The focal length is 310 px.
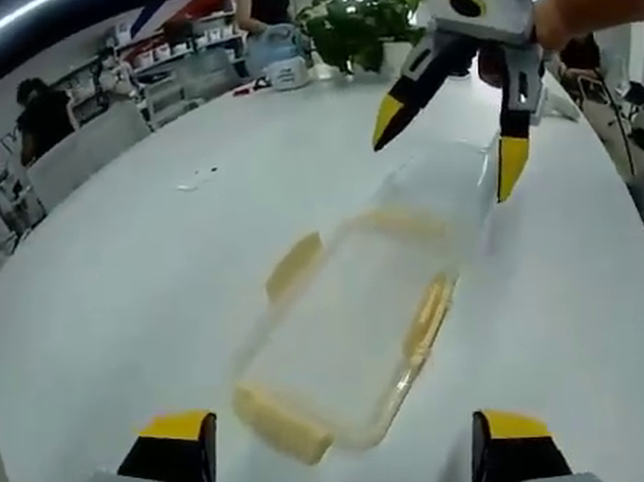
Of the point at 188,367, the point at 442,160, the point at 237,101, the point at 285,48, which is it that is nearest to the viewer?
the point at 188,367

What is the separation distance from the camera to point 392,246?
24.5 cm

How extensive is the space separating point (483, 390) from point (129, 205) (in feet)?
1.739

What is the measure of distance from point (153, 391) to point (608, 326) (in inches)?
13.42

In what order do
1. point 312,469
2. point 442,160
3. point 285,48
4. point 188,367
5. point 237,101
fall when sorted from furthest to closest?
point 237,101 → point 285,48 → point 442,160 → point 188,367 → point 312,469

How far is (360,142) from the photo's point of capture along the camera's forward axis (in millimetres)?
416

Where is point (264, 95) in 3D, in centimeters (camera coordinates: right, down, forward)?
(-17.5, -42.8, 82.0)

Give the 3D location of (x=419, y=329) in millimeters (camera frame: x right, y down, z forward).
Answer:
(52, 48, 154)

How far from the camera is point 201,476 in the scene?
62 mm

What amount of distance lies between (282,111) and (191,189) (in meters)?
0.315

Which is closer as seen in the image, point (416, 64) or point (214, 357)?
point (214, 357)

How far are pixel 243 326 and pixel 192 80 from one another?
2856 mm

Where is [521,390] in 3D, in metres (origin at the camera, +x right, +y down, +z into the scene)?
(0.116, 0.086, 0.134)

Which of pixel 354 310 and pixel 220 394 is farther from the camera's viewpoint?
pixel 354 310

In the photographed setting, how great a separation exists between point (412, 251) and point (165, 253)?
0.252 metres

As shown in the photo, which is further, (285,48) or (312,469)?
(285,48)

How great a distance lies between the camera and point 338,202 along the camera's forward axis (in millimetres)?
306

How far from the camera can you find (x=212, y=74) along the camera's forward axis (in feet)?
7.914

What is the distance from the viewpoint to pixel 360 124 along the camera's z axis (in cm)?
47.4

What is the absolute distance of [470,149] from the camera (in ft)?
1.186

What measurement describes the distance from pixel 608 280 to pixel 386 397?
0.701 feet

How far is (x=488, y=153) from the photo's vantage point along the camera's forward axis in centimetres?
34.8

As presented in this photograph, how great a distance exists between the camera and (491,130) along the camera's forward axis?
1.347 ft
